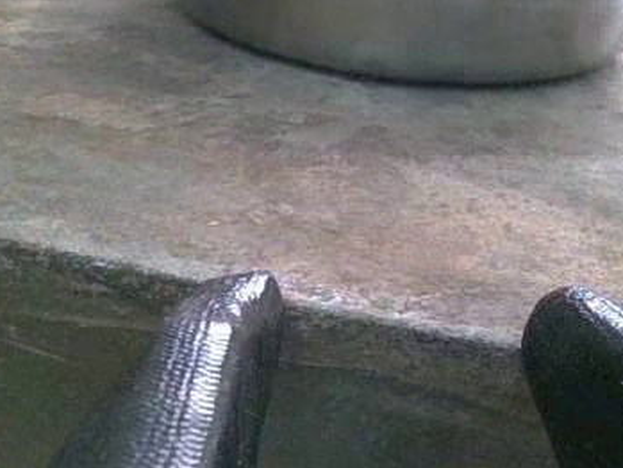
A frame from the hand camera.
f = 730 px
The spot at pixel 47,427 and the spot at pixel 468,401: distance (centimetres)? Reply in plain English. 8.3 cm or so.
how far apart the spot at pixel 327,418 and the spot at pixel 511,167
Use centimetres. Reply in plain English. approx 7.1 cm
Is the spot at pixel 511,167 or is the spot at pixel 468,401 the farther one from the camera? Reply in plain English. The spot at pixel 511,167 lies farther out.
Please tell me the depth of the spot at pixel 457,124 as seen from the camera. Use centimetres. Reply in plain English. It's roughly 17.4 cm from the lens.
